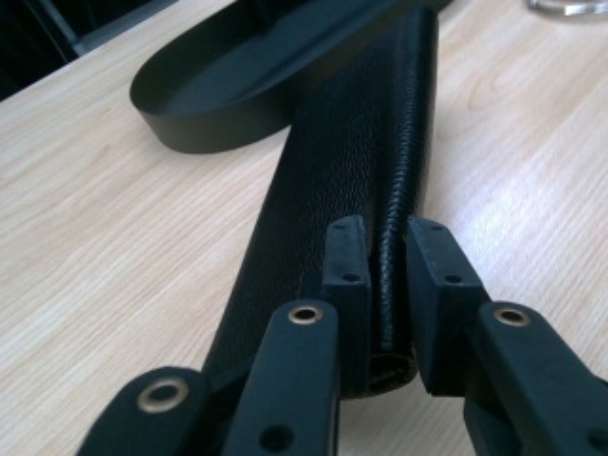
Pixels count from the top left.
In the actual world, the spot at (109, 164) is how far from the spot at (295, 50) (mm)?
170 mm

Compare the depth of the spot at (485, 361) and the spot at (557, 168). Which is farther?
The spot at (557, 168)

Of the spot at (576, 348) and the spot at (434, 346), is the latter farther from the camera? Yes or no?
No

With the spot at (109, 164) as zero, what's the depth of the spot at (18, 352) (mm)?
-95 mm

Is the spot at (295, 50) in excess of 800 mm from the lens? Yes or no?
No

